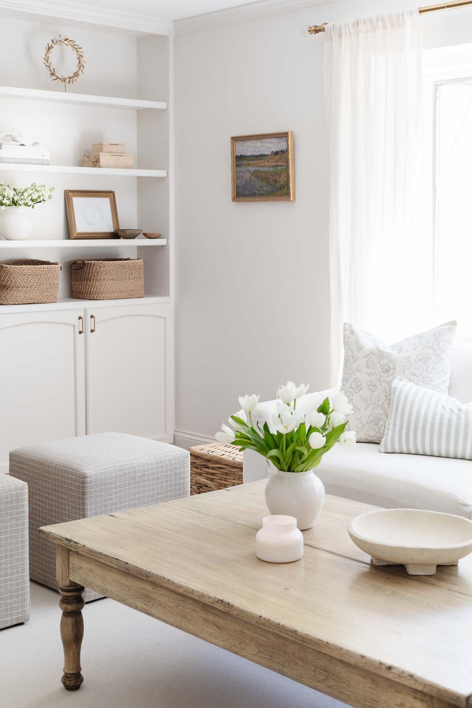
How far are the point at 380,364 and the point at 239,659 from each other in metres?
1.38

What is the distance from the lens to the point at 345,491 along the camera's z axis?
309cm

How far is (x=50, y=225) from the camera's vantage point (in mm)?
4820

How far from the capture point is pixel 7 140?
14.3 feet

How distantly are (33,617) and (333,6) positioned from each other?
310 cm

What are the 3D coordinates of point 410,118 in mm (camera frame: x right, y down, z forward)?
(780, -1057, 3768)

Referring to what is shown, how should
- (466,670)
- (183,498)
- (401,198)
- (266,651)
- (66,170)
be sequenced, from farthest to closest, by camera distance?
(66,170), (401,198), (183,498), (266,651), (466,670)

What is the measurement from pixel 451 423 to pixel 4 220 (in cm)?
256

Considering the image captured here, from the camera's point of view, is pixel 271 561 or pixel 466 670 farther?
pixel 271 561

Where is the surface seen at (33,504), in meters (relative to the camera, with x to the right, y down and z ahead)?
(-0.76, 0.56, 3.15)

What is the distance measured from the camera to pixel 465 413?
3131 mm

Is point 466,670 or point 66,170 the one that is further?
point 66,170

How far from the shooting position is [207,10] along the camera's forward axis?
4551 millimetres

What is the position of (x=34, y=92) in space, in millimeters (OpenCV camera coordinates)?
(-1057, -1372, 4406)

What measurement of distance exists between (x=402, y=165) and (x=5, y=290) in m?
2.06

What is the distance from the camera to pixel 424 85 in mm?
3998

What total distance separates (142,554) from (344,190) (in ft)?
8.00

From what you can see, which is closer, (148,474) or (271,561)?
(271,561)

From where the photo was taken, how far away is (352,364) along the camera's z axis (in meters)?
3.54

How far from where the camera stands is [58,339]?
178 inches

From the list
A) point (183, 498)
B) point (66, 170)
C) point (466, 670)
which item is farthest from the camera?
point (66, 170)

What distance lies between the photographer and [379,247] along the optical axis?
393 cm

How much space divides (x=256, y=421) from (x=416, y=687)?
1.99 m
